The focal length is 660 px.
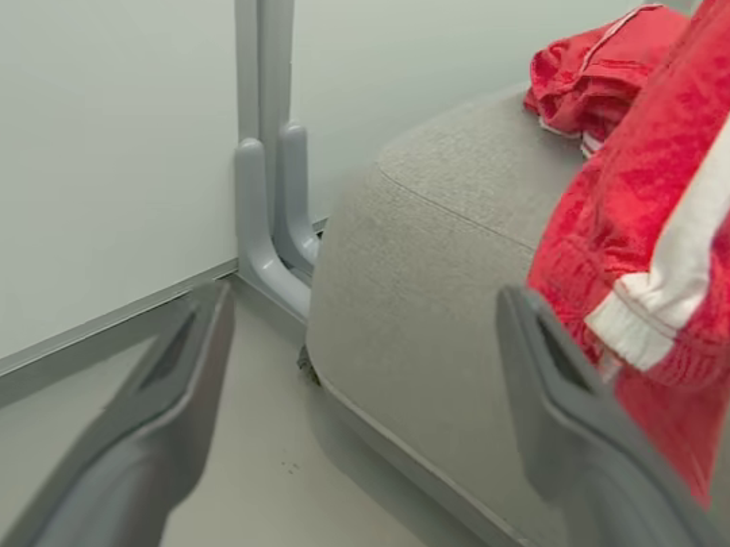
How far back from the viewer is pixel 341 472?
72.5 centimetres

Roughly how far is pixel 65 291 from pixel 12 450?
0.611 feet

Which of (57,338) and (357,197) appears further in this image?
(57,338)

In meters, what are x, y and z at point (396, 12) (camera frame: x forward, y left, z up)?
(0.912, -0.044, 0.350)

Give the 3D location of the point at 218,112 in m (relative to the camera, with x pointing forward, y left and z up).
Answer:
(0.784, 0.170, 0.188)

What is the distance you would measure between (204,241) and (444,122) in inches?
14.61

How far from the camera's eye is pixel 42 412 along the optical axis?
752 mm

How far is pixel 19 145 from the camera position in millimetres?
636

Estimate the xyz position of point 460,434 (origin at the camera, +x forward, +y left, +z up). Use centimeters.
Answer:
(53.3, -7.9, -13.1)

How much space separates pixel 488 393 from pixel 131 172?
0.47 m

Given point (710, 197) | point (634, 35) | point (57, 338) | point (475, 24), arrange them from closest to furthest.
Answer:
point (710, 197), point (634, 35), point (57, 338), point (475, 24)

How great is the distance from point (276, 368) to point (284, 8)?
1.435 ft

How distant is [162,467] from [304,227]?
87.1cm

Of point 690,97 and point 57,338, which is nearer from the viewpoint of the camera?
point 690,97

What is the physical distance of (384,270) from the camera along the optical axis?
0.55 m

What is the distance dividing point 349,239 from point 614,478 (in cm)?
51.2

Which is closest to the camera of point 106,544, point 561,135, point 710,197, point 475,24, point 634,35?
point 106,544

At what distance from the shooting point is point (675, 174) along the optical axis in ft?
0.64

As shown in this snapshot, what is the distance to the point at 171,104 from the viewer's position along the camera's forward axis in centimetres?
73.4

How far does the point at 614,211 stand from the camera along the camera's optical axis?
0.20 m

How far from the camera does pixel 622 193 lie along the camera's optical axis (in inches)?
7.96

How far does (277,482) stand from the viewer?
2.311 ft

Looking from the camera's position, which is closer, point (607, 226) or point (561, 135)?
point (607, 226)
